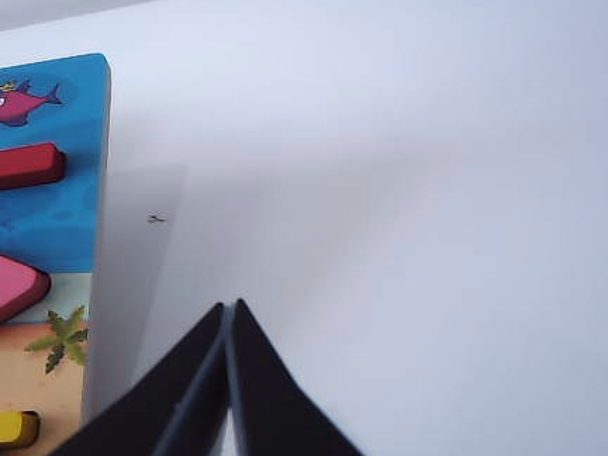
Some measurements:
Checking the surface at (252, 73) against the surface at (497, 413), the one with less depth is the surface at (497, 413).
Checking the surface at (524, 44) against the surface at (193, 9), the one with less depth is the surface at (524, 44).
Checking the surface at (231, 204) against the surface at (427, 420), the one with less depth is the surface at (427, 420).
